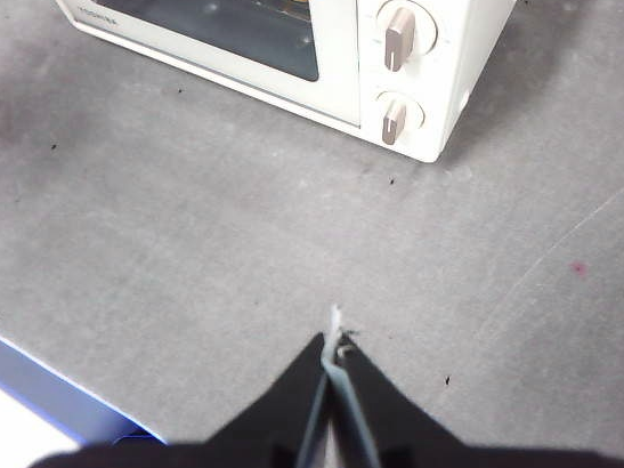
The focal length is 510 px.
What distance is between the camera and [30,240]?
443 millimetres

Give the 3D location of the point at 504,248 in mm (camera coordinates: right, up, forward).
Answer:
(150, -11, 395)

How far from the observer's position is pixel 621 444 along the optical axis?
33.1 centimetres

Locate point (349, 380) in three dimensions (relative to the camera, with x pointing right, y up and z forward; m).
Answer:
(0.007, -0.029, 0.100)

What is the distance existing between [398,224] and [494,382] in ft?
0.458

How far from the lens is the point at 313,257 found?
1.348ft

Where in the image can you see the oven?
(472,41)

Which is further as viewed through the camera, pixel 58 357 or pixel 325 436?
pixel 58 357

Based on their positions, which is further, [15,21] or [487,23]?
[15,21]

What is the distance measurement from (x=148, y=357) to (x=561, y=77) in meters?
0.420

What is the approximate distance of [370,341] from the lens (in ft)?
1.239

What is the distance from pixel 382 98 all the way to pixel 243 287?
17.7 centimetres

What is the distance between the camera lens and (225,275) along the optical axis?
16.22 inches

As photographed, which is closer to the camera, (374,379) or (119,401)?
(374,379)

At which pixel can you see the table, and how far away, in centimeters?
(186, 235), 43.0 centimeters

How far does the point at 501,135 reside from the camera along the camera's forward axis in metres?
0.437

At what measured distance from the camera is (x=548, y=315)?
0.370 meters

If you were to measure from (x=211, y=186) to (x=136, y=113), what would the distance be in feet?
0.366

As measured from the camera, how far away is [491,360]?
0.362 meters
